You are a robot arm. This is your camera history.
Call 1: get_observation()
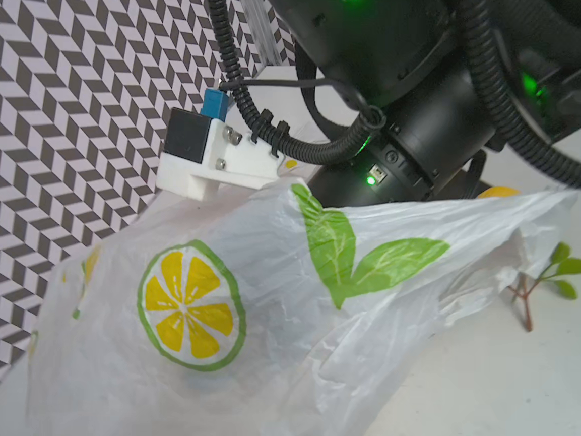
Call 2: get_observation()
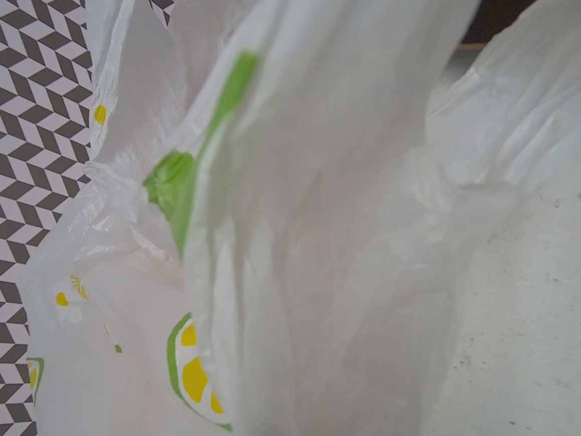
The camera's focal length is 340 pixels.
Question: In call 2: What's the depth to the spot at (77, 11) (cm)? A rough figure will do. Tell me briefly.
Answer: 49 cm from the camera.

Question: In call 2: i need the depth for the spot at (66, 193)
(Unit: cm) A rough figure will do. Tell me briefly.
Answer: It's roughly 47 cm from the lens.

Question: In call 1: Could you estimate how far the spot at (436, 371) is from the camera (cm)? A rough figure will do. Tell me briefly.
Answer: Around 31 cm.

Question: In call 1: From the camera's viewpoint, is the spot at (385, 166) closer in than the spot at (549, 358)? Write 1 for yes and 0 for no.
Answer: 1

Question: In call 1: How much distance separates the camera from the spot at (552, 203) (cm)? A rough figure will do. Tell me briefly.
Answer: Somewhere near 15 cm.

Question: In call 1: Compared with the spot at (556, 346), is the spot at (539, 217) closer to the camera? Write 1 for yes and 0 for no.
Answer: 1

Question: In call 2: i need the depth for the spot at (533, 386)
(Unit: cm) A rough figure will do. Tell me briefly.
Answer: That's 14 cm.

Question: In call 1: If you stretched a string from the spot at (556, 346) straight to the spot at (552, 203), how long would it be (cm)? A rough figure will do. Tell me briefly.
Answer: 22 cm

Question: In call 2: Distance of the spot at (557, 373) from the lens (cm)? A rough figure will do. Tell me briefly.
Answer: Somewhere near 14 cm.

